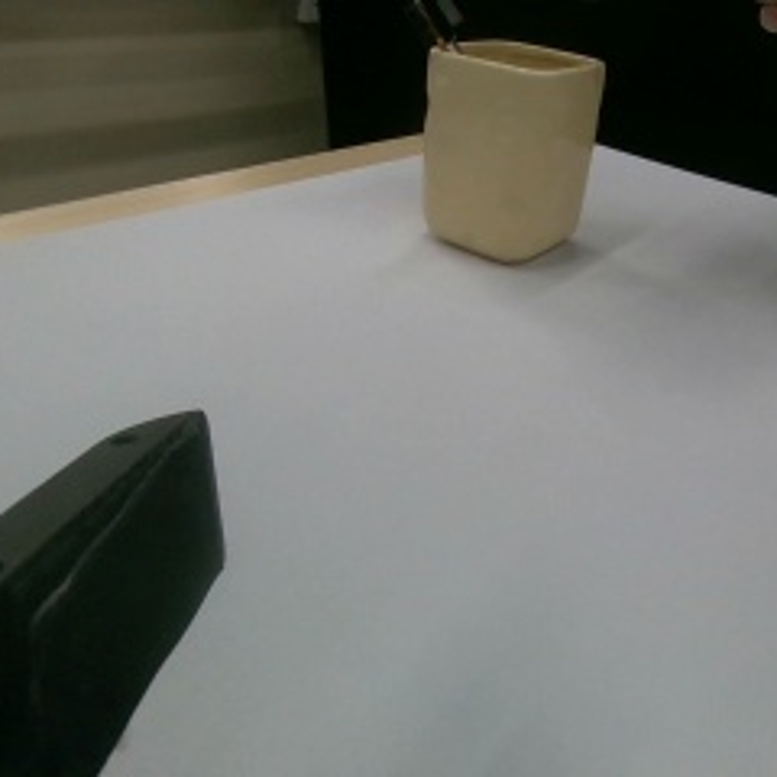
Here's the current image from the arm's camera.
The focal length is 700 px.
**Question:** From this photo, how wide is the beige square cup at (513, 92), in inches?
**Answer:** roughly 3.8 inches

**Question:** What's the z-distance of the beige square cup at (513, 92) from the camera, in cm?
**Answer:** roughly 36.3 centimetres

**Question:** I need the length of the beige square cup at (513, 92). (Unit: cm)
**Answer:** roughly 13.6 centimetres

